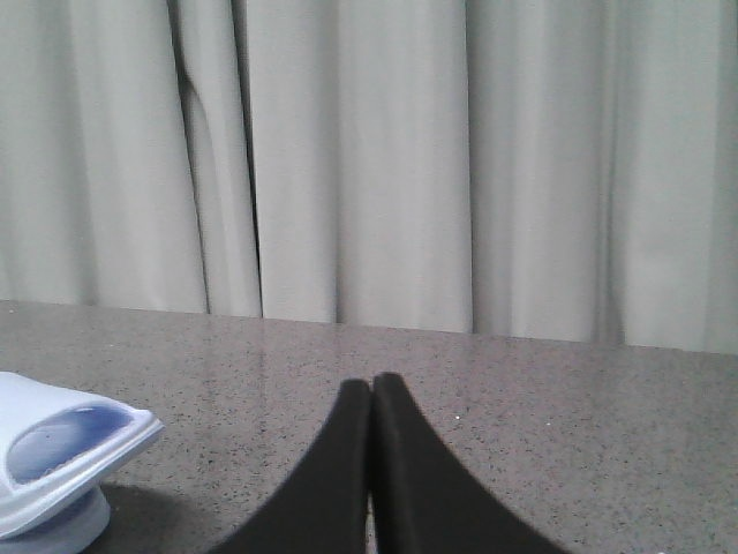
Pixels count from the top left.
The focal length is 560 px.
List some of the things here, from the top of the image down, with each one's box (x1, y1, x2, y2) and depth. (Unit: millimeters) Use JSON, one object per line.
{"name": "light gray curtain", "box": [0, 0, 738, 352], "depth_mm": 613}
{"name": "white plastic container", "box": [0, 372, 164, 554], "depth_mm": 288}

